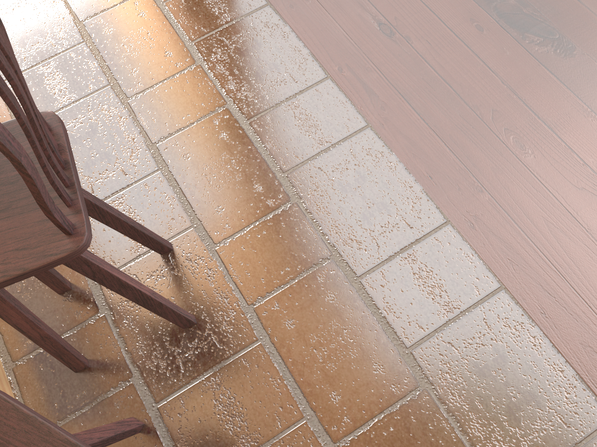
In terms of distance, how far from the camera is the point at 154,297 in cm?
155

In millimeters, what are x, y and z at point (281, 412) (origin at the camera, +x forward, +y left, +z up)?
(1706, 57, -626)

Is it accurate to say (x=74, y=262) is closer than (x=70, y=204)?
No

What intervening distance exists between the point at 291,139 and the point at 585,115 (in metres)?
1.18

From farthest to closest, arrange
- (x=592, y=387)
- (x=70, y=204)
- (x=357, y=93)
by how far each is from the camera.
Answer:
1. (x=357, y=93)
2. (x=592, y=387)
3. (x=70, y=204)

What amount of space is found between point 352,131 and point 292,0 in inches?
30.6

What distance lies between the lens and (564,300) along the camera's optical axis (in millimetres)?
1792

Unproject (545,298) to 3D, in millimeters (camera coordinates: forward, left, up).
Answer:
(1799, -861, -261)

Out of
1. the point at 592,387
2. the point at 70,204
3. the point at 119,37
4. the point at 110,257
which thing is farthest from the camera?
the point at 119,37

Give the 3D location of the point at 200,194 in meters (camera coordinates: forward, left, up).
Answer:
(2.05, 0.39, 0.12)

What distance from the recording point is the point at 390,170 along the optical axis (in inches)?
80.2

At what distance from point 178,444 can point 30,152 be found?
105 cm

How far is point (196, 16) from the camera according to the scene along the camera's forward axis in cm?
242

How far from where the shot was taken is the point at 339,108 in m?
2.17

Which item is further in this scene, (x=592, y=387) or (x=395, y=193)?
(x=395, y=193)

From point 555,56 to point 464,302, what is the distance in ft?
3.88

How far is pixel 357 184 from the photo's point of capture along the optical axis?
6.63ft

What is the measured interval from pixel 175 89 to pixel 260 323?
1110 mm

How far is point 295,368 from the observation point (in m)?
1.76

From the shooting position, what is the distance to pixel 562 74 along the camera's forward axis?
2163 mm

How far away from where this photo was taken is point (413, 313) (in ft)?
5.93

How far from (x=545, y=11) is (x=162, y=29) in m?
1.74

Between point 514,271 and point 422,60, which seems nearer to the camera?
point 514,271
